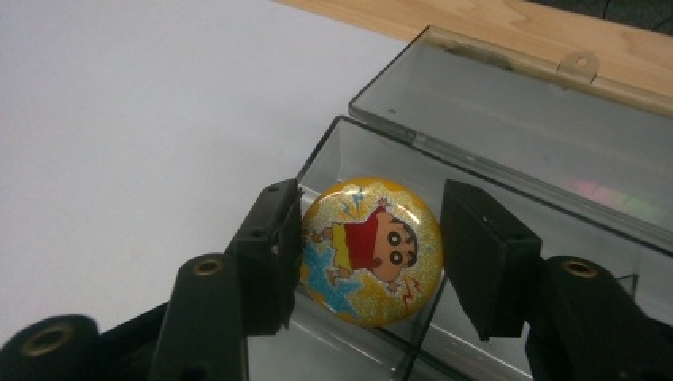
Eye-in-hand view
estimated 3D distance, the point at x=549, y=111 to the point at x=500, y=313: 6 inches
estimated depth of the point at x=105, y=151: 7 inches
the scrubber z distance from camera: no scrubber in this image
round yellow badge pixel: x=369, y=251
